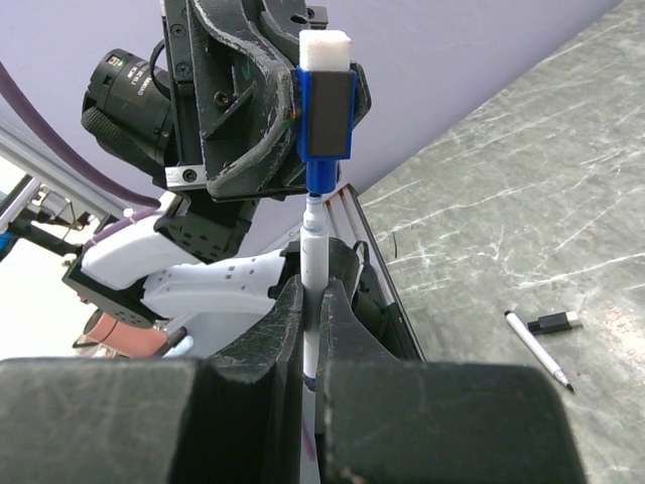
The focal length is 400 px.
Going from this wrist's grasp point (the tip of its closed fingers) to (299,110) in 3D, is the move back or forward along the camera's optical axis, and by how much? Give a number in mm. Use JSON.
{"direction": "back", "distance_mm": 52}

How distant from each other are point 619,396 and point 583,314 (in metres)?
0.07

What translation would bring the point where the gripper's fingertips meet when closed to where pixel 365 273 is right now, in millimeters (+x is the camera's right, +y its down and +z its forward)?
(53, 27, 382)

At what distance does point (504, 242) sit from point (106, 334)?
0.66 m

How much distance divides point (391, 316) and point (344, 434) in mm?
448

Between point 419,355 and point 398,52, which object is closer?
point 419,355

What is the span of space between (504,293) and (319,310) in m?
0.33

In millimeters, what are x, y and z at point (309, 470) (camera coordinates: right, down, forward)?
(-21, 241, 412)

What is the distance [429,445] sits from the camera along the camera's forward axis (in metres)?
0.03

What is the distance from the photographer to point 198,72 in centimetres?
16.3

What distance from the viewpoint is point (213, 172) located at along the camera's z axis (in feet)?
0.53

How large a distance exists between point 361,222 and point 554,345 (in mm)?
331

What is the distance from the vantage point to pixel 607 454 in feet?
0.92

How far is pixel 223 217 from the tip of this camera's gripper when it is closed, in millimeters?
160

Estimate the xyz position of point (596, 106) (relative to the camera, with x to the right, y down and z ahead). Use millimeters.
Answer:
(317, -159, 466)

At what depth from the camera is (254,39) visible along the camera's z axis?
0.13 m

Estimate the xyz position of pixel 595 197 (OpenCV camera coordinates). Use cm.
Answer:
(27.0, -4.3, 40.0)

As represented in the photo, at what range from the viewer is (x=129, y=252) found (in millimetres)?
378

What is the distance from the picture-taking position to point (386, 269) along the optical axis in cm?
52.2

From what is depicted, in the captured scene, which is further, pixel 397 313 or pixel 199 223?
pixel 397 313

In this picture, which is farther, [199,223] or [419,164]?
[419,164]

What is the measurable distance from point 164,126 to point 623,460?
37.5 centimetres

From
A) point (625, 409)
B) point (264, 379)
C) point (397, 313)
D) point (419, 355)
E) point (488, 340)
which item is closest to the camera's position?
point (264, 379)

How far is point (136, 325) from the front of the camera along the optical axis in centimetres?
49.5

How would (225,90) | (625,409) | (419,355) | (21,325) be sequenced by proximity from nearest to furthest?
(225,90), (625,409), (419,355), (21,325)

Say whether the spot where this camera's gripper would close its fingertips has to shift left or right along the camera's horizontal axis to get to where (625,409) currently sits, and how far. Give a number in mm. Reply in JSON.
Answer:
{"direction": "right", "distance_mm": 222}

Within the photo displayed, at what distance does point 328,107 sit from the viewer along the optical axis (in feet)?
0.32
